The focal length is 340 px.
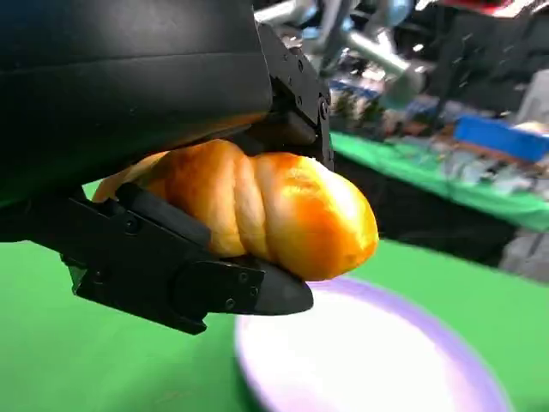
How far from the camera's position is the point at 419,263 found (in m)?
0.517

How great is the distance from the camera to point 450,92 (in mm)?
2212

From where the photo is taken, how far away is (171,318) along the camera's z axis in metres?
0.088

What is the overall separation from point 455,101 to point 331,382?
2.398m

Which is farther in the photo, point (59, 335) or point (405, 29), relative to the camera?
point (405, 29)

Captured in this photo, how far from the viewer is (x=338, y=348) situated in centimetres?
27.7

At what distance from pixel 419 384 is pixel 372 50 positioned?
4.966 ft

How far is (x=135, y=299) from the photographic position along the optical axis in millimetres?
83

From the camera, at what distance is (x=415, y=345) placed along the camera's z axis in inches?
11.72

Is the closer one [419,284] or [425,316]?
[425,316]

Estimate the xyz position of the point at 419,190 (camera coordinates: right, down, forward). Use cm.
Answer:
(38.0, -4.5, 91.8)

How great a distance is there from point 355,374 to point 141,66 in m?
0.260

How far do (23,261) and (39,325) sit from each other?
0.093 metres

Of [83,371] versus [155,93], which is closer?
[155,93]

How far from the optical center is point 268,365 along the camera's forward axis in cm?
24.0

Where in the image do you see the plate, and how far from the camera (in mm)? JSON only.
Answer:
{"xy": [377, 352], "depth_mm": 284}

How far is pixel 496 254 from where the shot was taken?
89.4 centimetres

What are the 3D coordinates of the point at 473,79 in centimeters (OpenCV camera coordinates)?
(122.2, -80.6, 209.8)
